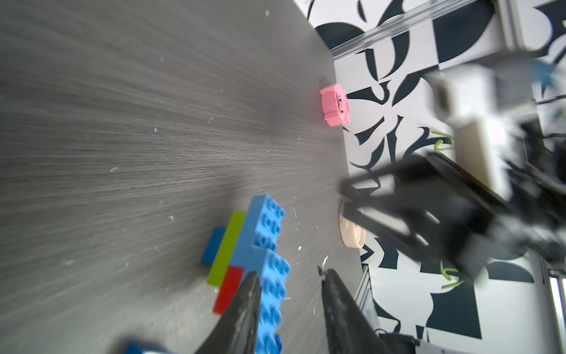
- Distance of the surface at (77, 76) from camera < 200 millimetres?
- Yes
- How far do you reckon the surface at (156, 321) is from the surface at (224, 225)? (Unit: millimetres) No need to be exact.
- 88 millimetres
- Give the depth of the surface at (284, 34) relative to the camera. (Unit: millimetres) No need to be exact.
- 400 millimetres
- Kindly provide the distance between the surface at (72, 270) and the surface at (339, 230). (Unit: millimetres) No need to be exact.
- 497 millimetres
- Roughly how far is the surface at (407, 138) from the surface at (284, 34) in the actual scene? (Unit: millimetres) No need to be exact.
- 482 millimetres
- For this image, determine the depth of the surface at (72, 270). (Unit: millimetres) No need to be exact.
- 117 millimetres
